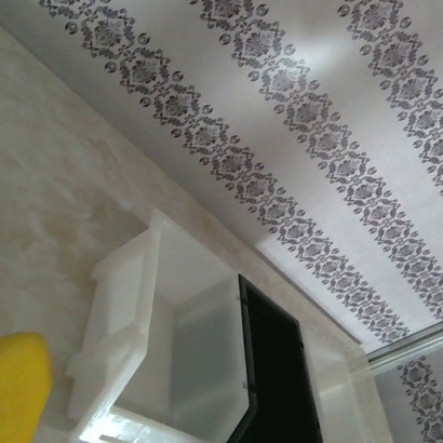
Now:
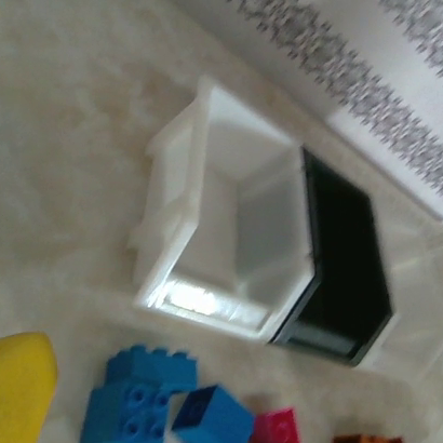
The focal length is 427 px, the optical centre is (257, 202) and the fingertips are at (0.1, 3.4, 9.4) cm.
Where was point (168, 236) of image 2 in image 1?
[113, 365]
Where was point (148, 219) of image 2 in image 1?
[90, 347]
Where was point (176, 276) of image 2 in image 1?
[115, 408]
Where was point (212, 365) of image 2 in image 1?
out of view
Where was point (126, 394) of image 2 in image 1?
out of view
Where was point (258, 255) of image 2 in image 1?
[194, 384]
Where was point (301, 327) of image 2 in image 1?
out of view
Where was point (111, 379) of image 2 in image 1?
out of view
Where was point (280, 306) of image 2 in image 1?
[216, 439]
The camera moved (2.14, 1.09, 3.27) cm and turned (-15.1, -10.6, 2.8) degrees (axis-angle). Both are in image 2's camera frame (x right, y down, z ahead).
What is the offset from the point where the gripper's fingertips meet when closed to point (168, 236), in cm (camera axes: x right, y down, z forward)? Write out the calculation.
Match in image 1: (113, 365)
Lens distortion: small
Without the rotation = (113, 365) rotated by (15.1, 10.6, -2.8) degrees = (208, 245)
Disparity in x = 208 - 168 = 40 px
Pixels from centre = 208 - 257 = -49 px
Depth = (focal length × move right - pixels from centre × move ahead) / disparity = (427 × 2.14 - (-49) × 3.27) / 40 = (913.78 - (-160.23)) / 40 = 1074.01 / 40 = 26.9 cm
Right of the camera = (x - centre x) × depth / focal length = (168 - 257) × 26.9 / 427 = -5.6 cm
Down from the camera = (y - centre y) × depth / focal length = (236 - 202) × 26.9 / 427 = 2.1 cm
Offset = (right, down, depth) - fingertips = (-5.6, 2.1, 26.9) - (0.1, 3.4, 9.4) = (-5.7, -1.3, 17.5) cm
Between the fingers? no
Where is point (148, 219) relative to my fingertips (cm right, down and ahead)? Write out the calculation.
Match in image 1: (90, 347)
Lens distortion: small
Without the rotation = (90, 347) rotated by (15.1, 10.6, -2.8) degrees = (186, 230)
Disparity in x = 186 - 148 = 38 px
Pixels from centre = 186 - 257 = -71 px
Depth = (focal length × move right - pixels from centre × move ahead) / disparity = (427 × 2.14 - (-71) × 3.27) / 38 = (913.78 - (-232.17)) / 38 = 1145.95 / 38 = 30.2 cm
Right of the camera = (x - centre x) × depth / focal length = (148 - 257) × 30.2 / 427 = -7.7 cm
Down from the camera = (y - centre y) × depth / focal length = (219 - 202) × 30.2 / 427 = 1.2 cm
Offset = (right, down, depth) - fingertips = (-7.7, 1.2, 30.2) - (0.1, 3.4, 9.4) = (-7.8, -2.2, 20.8) cm
Between the fingers? no
